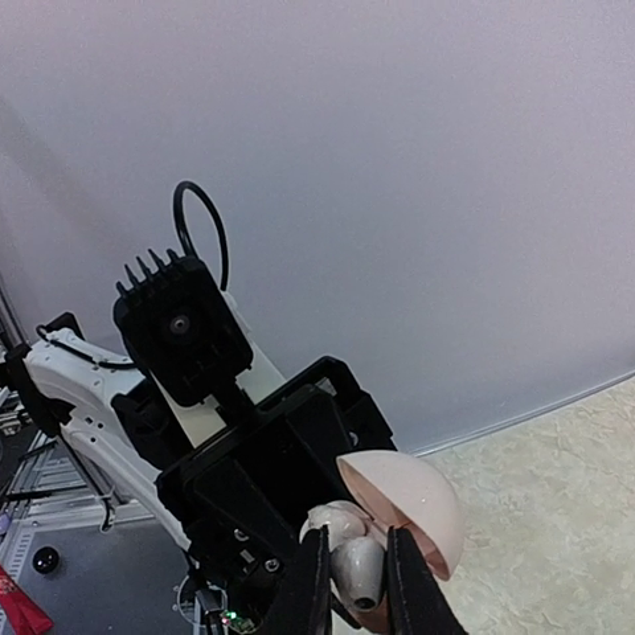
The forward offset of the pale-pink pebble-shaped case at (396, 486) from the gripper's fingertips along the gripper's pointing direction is 1.1cm.
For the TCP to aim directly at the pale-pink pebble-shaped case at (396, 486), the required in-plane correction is 0.9cm right and 0.9cm up.
